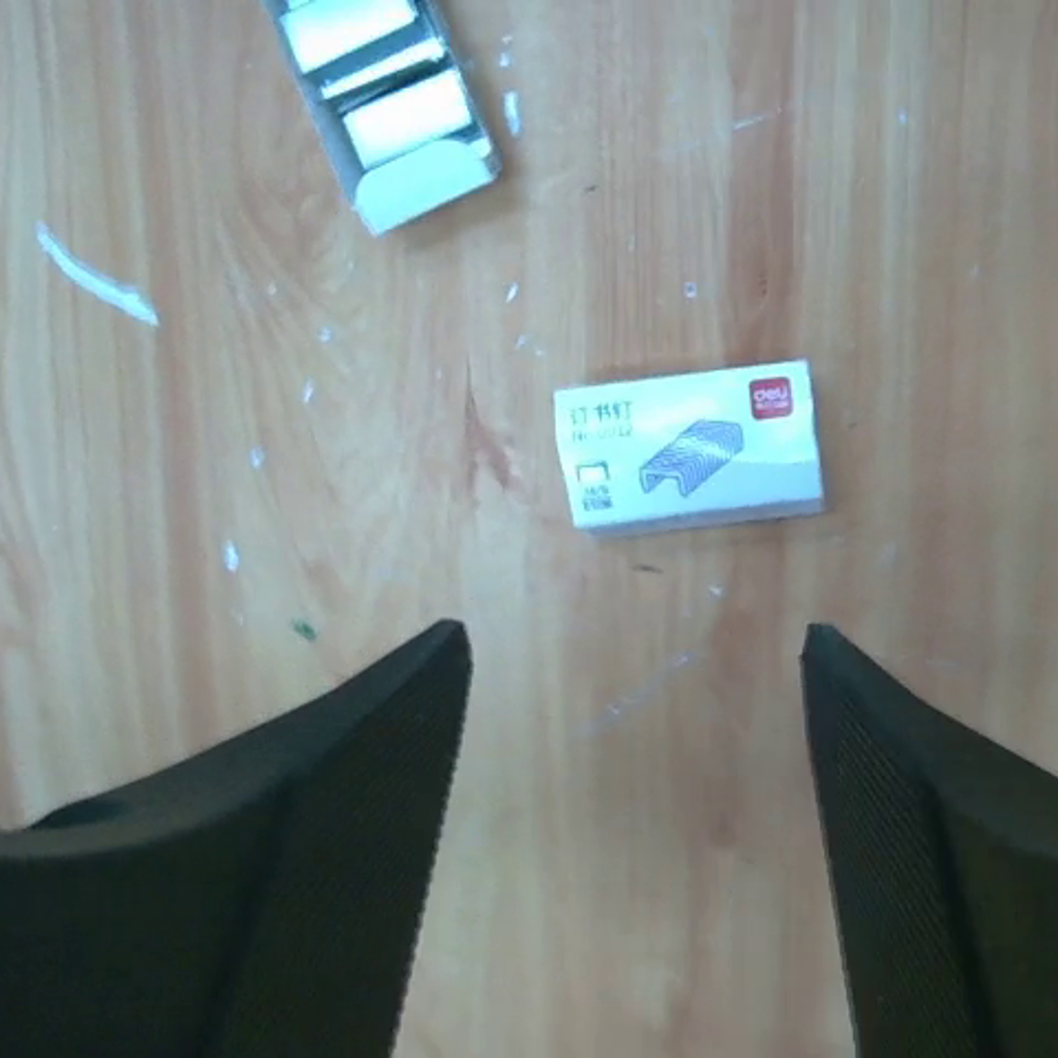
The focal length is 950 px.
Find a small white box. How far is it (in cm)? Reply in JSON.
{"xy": [688, 452], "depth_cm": 19.7}
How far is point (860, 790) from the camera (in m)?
0.11
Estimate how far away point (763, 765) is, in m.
0.23
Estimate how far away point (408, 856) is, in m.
0.12
